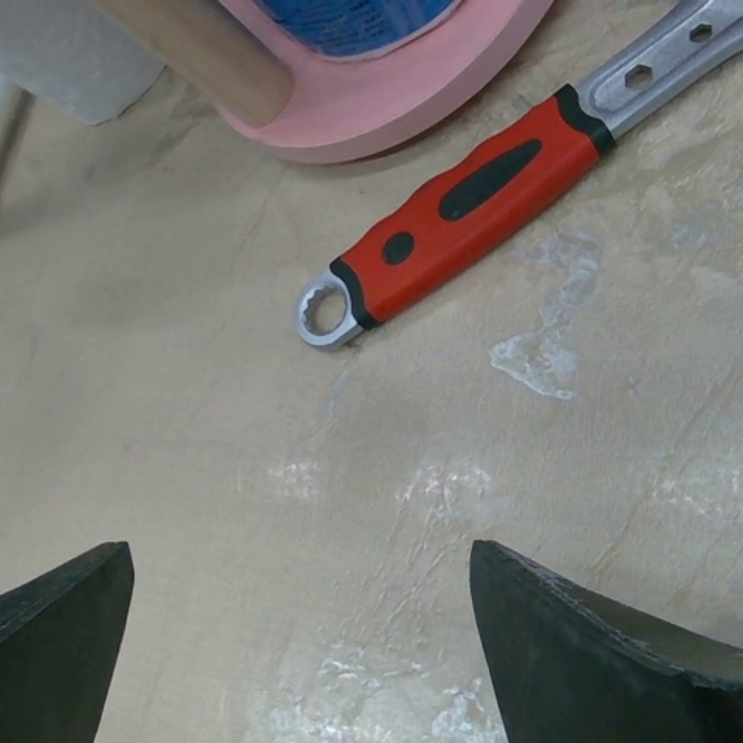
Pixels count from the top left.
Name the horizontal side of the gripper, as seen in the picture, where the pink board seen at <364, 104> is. Right
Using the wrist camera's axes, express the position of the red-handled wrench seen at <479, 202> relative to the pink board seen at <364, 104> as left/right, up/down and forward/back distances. 39 mm to the right / 44 mm down / 21 mm back
